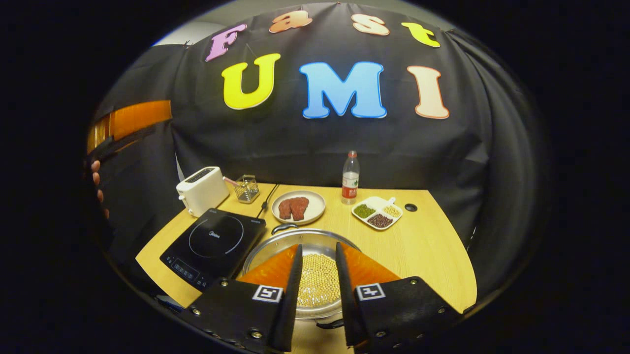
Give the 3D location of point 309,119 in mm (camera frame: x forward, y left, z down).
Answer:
(611, 25, -289)

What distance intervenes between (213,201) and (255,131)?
15.61 inches

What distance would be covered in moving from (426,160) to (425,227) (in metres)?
0.34

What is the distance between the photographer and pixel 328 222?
52.9cm

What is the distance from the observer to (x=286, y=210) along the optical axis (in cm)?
55.5

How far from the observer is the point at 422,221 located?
0.46m

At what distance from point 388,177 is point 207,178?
0.76 meters

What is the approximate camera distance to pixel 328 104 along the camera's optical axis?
1.861 feet

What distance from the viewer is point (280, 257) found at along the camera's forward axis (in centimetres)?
11.7

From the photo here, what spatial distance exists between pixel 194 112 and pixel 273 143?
49.2 centimetres

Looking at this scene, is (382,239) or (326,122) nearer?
(382,239)

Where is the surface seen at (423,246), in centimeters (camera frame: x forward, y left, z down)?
(35.5, -32.2, 22.2)

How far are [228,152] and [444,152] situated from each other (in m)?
1.02

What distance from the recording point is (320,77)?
20.19 inches

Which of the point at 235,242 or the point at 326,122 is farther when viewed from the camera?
the point at 326,122

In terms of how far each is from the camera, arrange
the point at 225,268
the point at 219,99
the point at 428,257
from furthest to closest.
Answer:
the point at 219,99
the point at 428,257
the point at 225,268

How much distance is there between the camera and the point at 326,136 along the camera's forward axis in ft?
2.09

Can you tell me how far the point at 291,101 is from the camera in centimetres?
58.3

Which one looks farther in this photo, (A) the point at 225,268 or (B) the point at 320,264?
(B) the point at 320,264

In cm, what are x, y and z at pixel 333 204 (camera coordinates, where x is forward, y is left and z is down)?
(62.4, -7.3, 10.7)

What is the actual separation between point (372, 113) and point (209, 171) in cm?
71.7

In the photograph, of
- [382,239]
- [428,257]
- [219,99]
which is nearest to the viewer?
[428,257]

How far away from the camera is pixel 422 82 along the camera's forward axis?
419 mm
